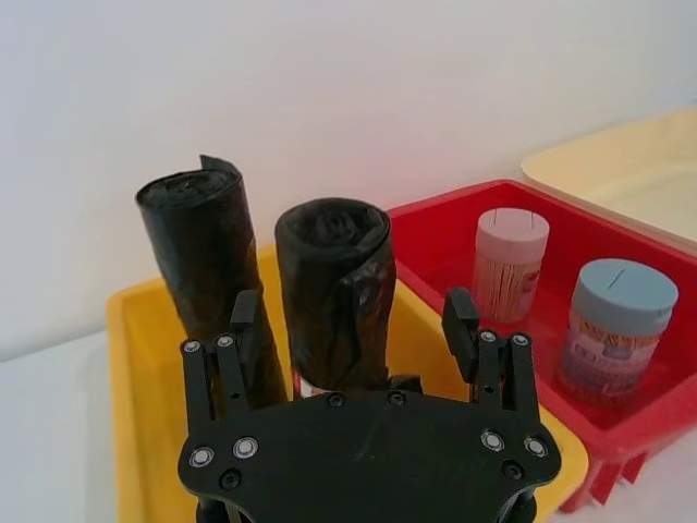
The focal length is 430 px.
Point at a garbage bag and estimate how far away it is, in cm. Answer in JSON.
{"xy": [332, 255], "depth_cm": 14.0}
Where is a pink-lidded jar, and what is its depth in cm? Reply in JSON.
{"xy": [510, 262], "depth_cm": 30.6}
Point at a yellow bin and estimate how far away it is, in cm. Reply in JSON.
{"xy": [130, 359], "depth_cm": 24.9}
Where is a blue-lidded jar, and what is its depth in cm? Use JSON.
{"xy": [615, 327], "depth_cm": 23.7}
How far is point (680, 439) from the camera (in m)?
0.251
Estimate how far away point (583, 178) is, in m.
0.488
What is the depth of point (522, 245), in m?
0.298
